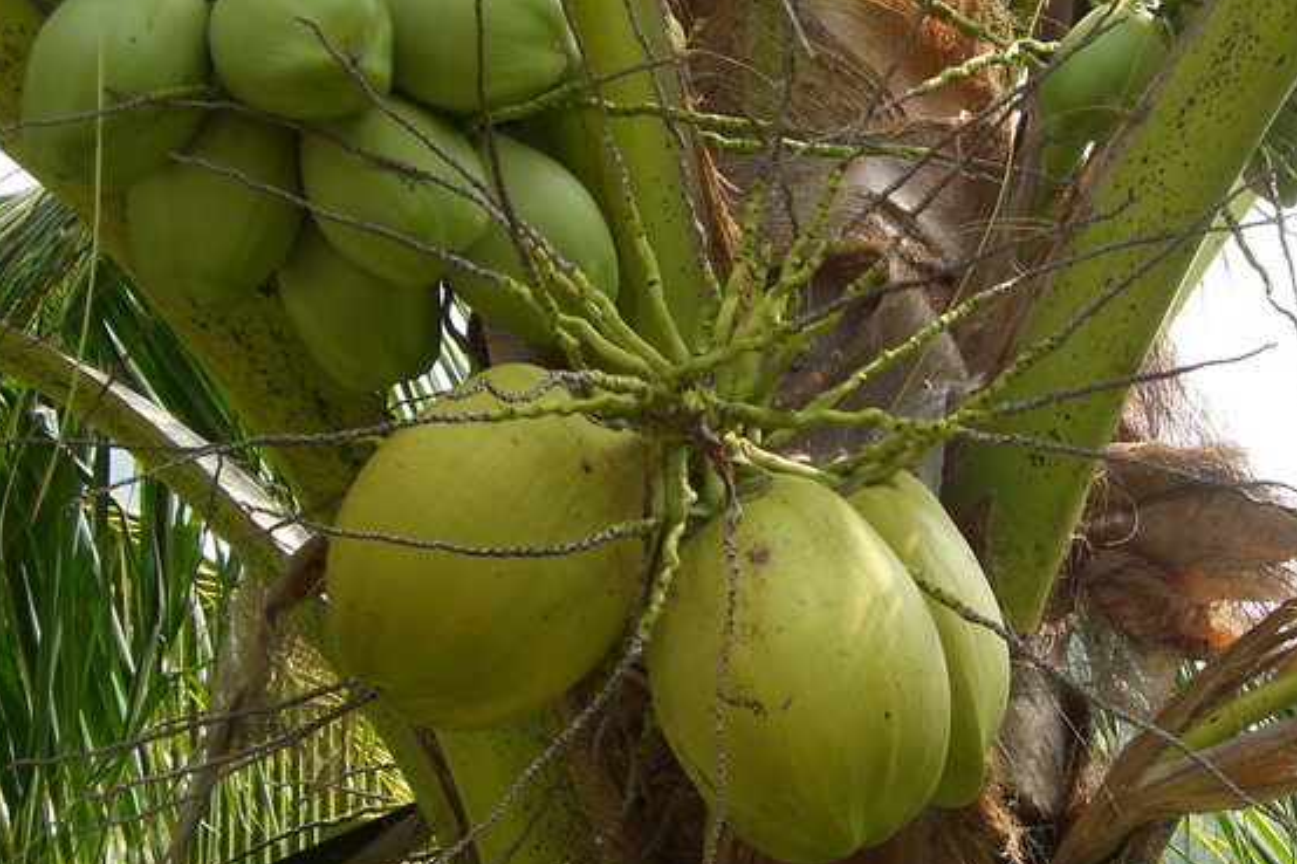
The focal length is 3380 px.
Width of the green coconut at pixel 799,675 please.
[1] 0.18 m
[2] 0.32 m
1

